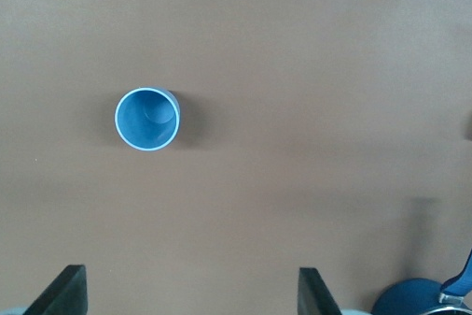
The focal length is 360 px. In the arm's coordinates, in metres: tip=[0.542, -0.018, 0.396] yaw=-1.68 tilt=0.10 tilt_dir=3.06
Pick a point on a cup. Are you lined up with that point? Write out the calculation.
Cup: at (147, 112)
Spot straight below the gripper: (209, 128)
Offset right in the image ≈ -0.092 m
Offset up in the image ≈ 0.026 m
Image right, in the arm's axes = (cos(yaw), sin(yaw)) = (cos(-1.68), sin(-1.68)) = (-0.109, -0.994)
Image up, in the arm's axes = (-sin(yaw), cos(yaw)) = (0.994, -0.109)
Move = offset right × image right + offset up × image up = -0.092 × (-0.109, -0.994) + 0.026 × (0.994, -0.109) = (0.036, 0.089) m
New position = tip + move = (0.542, -0.018) + (0.036, 0.089) = (0.578, 0.071) m
Length of the move = √(0.036² + 0.089²) = 0.096 m
Lined up (within 0.02 m)? 0.096 ≥ 0.02, so no
